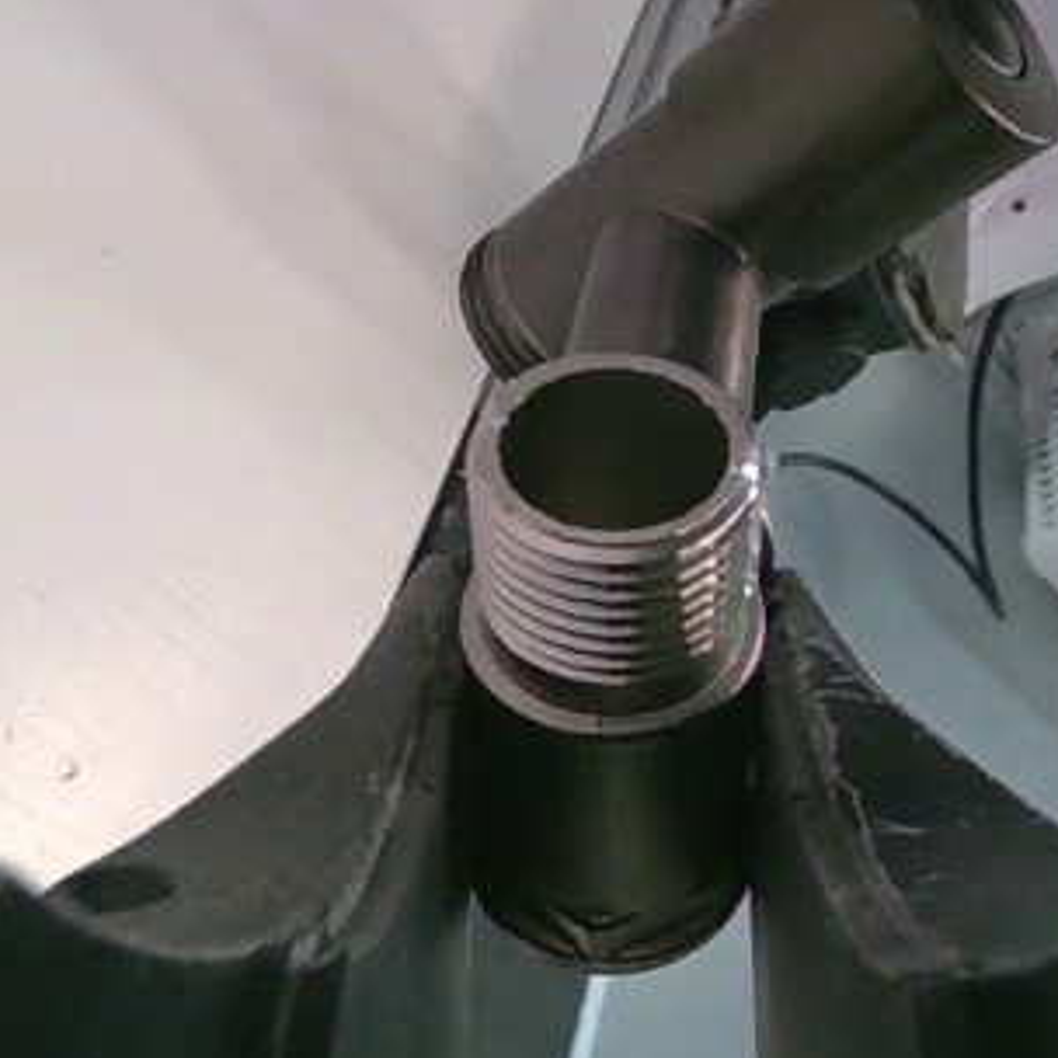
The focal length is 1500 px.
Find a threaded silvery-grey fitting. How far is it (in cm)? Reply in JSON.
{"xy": [614, 471], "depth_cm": 10.9}
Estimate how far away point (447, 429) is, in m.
0.540
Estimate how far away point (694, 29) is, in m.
0.779
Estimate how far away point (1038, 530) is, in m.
0.891
